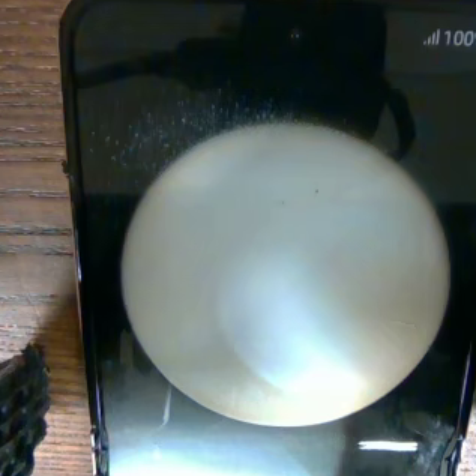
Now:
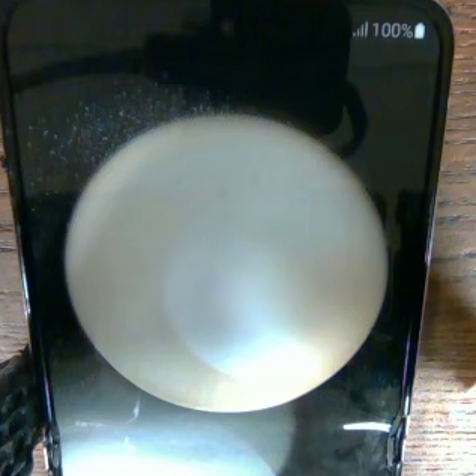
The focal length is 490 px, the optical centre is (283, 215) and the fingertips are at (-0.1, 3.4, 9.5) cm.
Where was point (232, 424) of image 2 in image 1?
[281, 438]
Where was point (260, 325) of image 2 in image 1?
[312, 338]
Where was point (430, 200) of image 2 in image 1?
out of view
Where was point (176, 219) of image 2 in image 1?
[233, 229]
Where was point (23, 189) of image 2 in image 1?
[83, 195]
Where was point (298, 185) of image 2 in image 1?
[359, 196]
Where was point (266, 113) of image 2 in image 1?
[329, 122]
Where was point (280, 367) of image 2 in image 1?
[331, 382]
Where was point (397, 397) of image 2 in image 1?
[453, 418]
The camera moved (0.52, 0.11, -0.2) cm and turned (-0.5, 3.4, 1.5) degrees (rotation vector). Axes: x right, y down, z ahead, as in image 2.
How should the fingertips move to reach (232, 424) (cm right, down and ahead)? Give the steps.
Match in image 1: (281, 438)
Lens distortion: small
Corrected for the turn = (281, 438) rotated by (0.5, -3.4, -1.5) degrees = (258, 434)
Shift in x = 258 - 232 = 26 px
Pixels from centre = 258 - 283 = -25 px
Depth = (focal length * move right - pixels from centre * move ahead) / shift = (490 * 0.52 - (-25) * (-0.2)) / 26 = (254.8 - 5) / 26 = 249.8 / 26 = 9.6 cm
Right of the camera = (x - centre x) * depth / focal length = (232 - 283) * 9.6 / 490 = -1.0 cm
Down from the camera = (y - centre y) * depth / focal length = (424 - 215) * 9.6 / 490 = 4.1 cm
From the fingertips = (right, down, depth) - fingertips = (-1.0, 4.1, 9.6) - (-0.1, 3.4, 9.5) = (-0.9, 0.7, 0.1) cm
Would the fingertips close on that exact spot? yes
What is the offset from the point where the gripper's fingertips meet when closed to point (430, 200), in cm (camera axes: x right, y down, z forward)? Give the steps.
Match in image 1: out of view, so can't triangulate
Depth ~ 8.6 cm
Right of the camera = (x - centre x) * depth / focal length = (430 - 283) * 8.6 / 490 = 2.6 cm
Down from the camera = (y - centre y) * depth / focal length = (200 - 215) * 8.6 / 490 = -0.3 cm
From the fingertips = (right, down, depth) - fingertips = (2.6, -0.3, 8.6) - (-0.1, 3.4, 9.5) = (2.7, -3.7, -0.9) cm
Would the fingertips close on that exact spot? no
